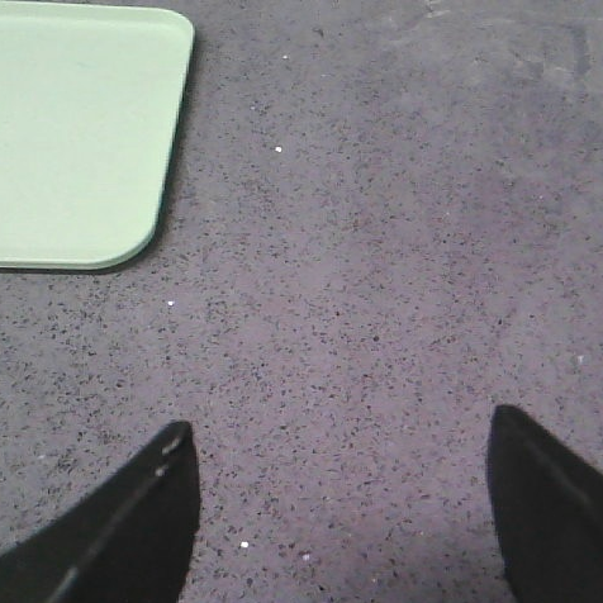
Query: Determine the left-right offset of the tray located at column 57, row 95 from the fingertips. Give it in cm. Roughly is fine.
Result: left by 21 cm
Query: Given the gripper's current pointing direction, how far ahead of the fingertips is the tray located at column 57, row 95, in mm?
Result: approximately 374 mm
